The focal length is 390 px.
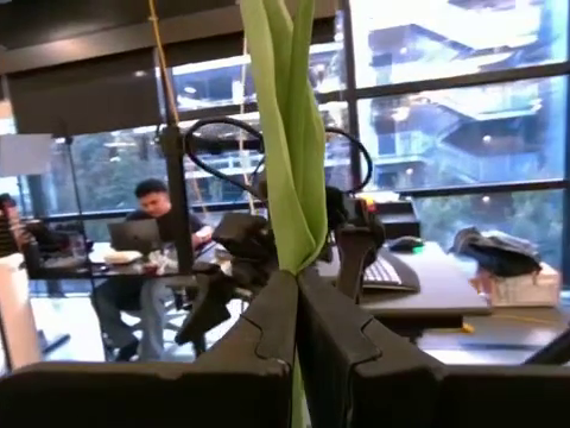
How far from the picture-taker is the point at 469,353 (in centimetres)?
221.6

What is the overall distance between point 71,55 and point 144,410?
3933 millimetres

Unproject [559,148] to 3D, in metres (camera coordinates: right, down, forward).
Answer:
(2.061, -0.495, 2.996)

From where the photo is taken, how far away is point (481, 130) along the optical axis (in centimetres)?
309.7

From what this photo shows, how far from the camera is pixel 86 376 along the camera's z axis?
0.035 metres

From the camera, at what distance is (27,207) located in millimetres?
3461

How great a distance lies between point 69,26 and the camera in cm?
319.0

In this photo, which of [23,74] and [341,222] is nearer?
[341,222]

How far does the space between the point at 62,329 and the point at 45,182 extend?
135.0cm

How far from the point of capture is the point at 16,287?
70.95 inches

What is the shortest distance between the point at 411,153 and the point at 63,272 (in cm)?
264.6

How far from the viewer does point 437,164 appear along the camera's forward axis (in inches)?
124.72

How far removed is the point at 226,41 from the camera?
3184mm

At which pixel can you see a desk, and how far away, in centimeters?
[127, 262], 206.1 centimeters

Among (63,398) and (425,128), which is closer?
(63,398)

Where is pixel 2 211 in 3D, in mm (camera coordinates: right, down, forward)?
(-1496, -16, 1938)

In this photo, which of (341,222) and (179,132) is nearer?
(341,222)

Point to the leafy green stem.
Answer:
(293,238)

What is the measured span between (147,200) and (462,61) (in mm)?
2592
